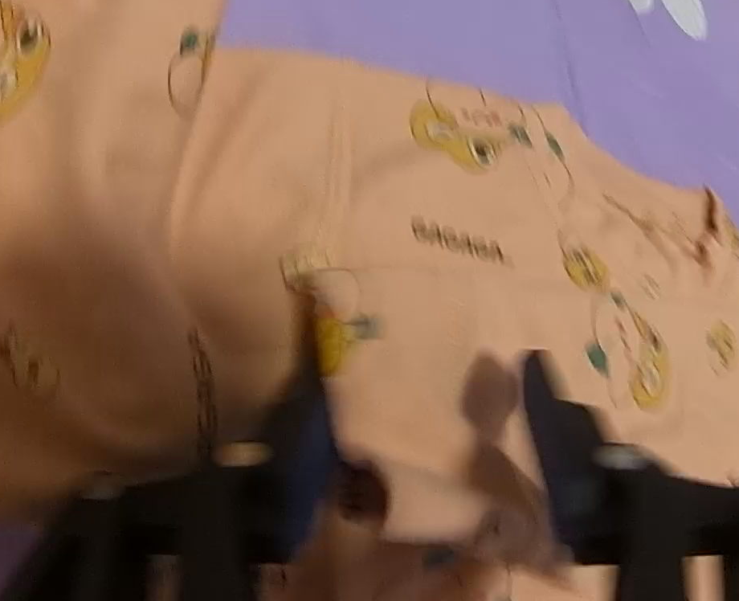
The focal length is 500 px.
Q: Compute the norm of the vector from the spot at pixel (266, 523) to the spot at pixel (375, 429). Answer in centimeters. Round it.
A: It's about 3 centimeters.
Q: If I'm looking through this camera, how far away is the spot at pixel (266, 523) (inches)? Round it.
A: It's roughly 3 inches from the lens.
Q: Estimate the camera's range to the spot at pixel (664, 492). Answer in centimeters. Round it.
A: Maybe 6 centimeters.
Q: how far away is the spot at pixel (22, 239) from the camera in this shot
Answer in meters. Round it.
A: About 0.08 meters from the camera.
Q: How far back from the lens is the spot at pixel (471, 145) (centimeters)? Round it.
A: The camera is 16 centimeters from the spot at pixel (471, 145).
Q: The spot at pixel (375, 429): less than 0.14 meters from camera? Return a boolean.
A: True
